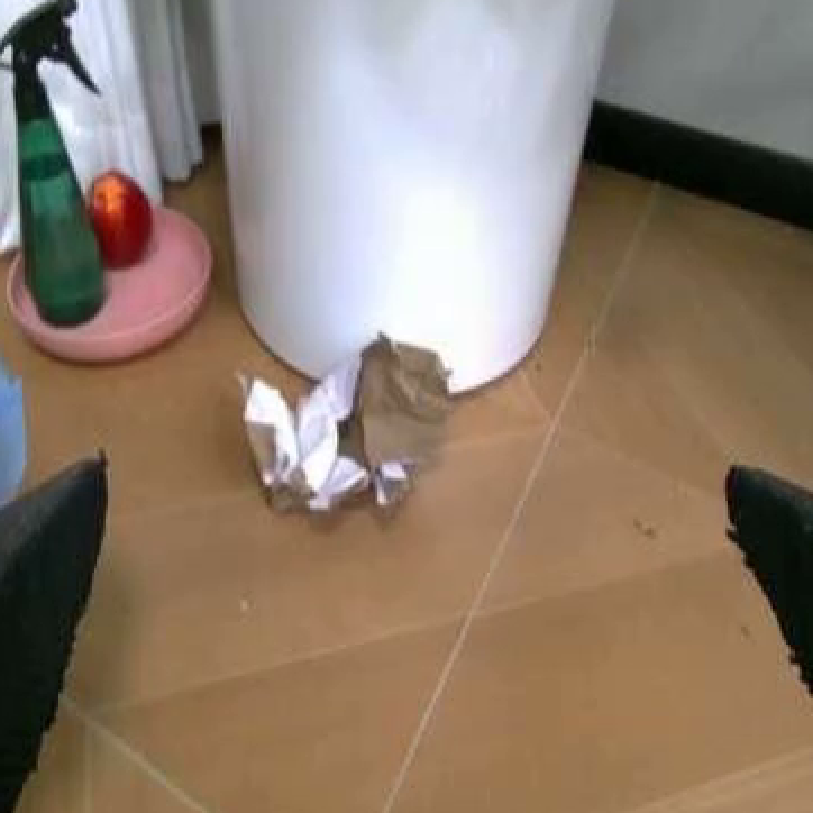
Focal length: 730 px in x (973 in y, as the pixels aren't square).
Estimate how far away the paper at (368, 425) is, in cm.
59.9
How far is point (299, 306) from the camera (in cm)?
67.6
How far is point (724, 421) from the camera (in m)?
0.687
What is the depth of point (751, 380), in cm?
72.3
